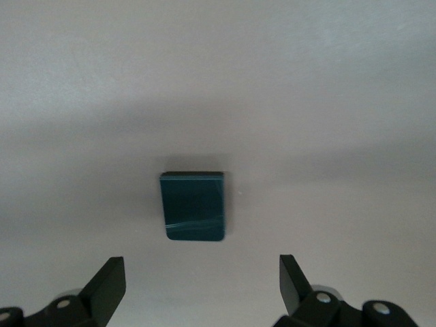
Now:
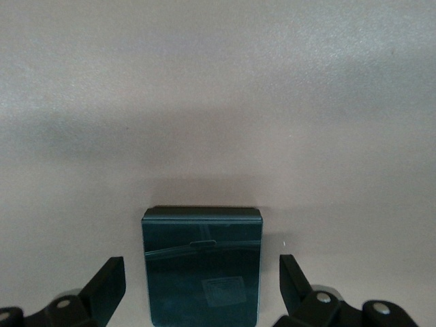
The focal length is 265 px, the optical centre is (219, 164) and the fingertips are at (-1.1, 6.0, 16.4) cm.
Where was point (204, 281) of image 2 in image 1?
[197, 213]
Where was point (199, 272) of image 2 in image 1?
[196, 208]
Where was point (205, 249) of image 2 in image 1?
[200, 195]
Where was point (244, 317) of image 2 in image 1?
[218, 233]
